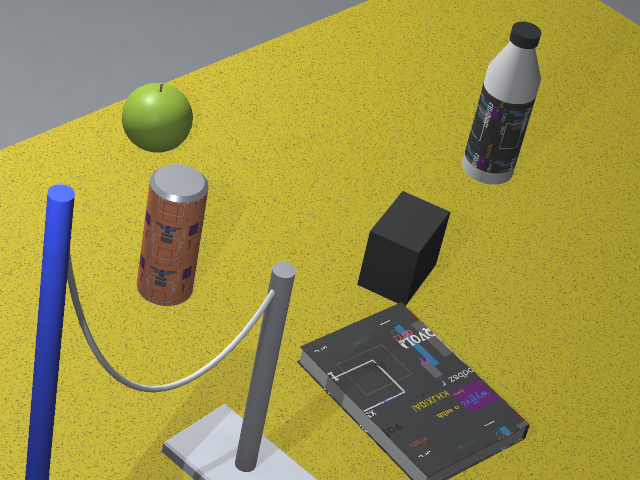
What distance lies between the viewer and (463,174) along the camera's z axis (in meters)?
1.857

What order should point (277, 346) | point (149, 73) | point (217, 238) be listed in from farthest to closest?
point (149, 73), point (217, 238), point (277, 346)

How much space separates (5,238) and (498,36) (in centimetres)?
69.7

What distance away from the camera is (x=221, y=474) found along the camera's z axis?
4.805 ft

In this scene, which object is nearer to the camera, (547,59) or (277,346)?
(277,346)

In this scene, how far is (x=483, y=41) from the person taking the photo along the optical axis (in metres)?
2.059

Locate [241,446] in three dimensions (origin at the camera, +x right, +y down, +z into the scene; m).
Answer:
(-0.065, 0.172, 1.455)

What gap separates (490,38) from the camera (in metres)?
2.066

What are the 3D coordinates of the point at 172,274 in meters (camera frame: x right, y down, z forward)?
(-0.135, 0.032, 1.599)

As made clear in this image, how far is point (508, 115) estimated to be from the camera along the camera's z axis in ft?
5.880

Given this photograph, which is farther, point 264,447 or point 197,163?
point 197,163

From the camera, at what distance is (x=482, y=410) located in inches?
61.60

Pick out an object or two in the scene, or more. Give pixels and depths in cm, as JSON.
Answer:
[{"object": "box", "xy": [403, 248], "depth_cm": 164.3}, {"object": "bottle", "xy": [504, 108], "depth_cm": 178.8}]

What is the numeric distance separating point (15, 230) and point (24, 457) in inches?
11.38

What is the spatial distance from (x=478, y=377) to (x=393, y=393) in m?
0.087

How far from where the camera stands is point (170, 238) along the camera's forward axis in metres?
1.570

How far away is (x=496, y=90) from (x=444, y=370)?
1.100 ft

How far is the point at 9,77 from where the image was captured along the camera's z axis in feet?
11.249
